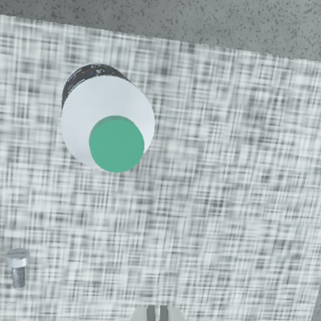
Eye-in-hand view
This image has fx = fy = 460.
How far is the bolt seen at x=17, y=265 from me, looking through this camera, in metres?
Roughly 0.428 m from the viewpoint.

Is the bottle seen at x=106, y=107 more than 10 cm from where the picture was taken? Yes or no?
Yes

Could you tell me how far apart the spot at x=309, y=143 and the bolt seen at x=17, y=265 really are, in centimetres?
I get 30.9 cm.

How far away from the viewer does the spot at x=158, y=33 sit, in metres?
1.237 m, roughly.

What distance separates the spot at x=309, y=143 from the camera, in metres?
I'd say 0.476 m.

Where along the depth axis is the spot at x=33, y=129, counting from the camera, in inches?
16.4 in, roughly.

